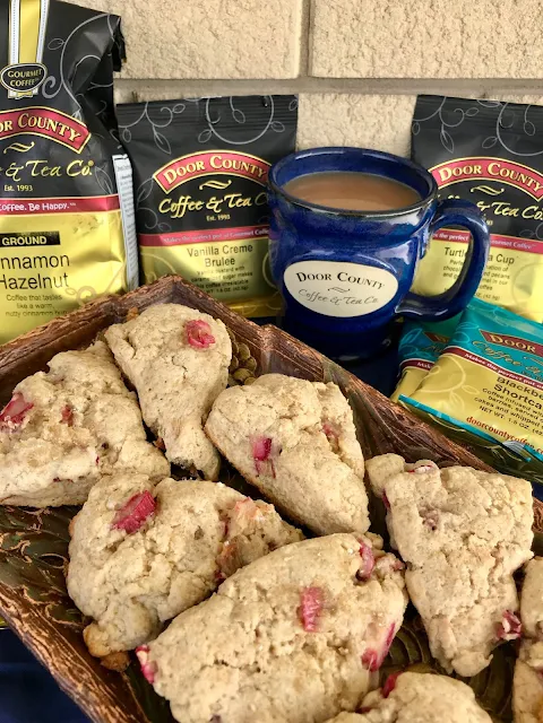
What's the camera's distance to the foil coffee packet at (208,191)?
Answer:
The camera sees the foil coffee packet at (208,191) at a depth of 568 mm.
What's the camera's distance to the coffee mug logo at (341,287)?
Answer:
The camera sees the coffee mug logo at (341,287) at a depth of 528 mm.
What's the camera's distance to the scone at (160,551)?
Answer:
The camera sees the scone at (160,551) at a depth of 424 mm.
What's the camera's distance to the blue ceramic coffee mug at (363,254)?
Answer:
The camera sees the blue ceramic coffee mug at (363,254) at a depth of 513 mm.
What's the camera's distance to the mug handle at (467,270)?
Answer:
The camera sees the mug handle at (467,270) at a depth of 545 mm.
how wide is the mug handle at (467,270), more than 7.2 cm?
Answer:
no
